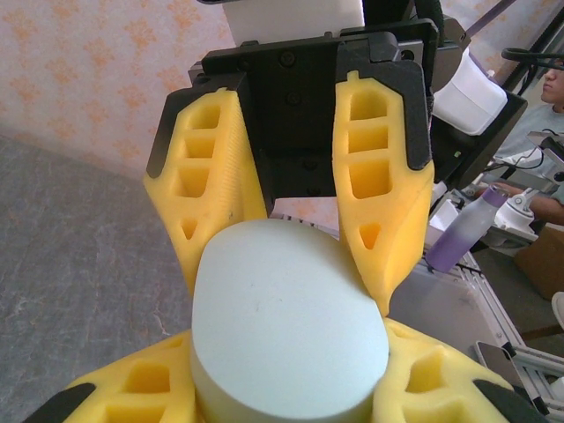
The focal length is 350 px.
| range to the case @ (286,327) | 6.7 centimeters |
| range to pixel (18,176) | 63.7 centimeters |
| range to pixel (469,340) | 72.4 centimeters |
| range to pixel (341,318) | 7.0 centimeters |
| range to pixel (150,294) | 54.2 centimeters |
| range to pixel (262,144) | 14.6 centimeters |
